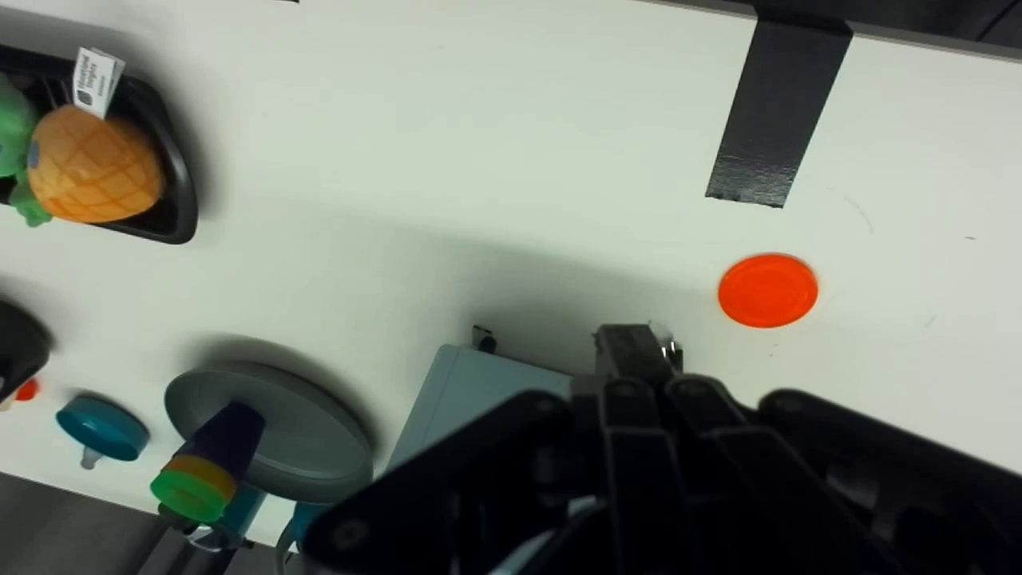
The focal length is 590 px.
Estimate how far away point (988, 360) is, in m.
0.43
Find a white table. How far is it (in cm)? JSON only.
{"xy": [495, 136], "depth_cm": 39.6}
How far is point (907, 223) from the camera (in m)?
0.38
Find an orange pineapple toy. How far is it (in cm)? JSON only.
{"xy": [100, 167], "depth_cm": 40.6}
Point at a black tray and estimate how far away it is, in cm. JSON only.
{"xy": [181, 207], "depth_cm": 46.3}
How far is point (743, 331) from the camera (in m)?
0.46
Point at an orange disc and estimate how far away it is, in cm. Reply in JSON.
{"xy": [768, 291], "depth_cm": 42.8}
